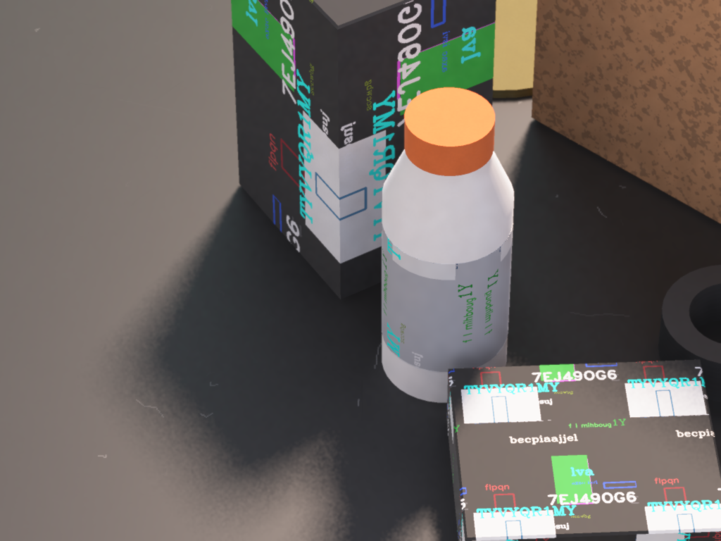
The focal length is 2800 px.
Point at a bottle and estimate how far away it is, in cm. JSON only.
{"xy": [445, 246], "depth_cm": 93.6}
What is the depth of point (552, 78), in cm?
107.6
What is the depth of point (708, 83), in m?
1.016
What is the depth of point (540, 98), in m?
1.088
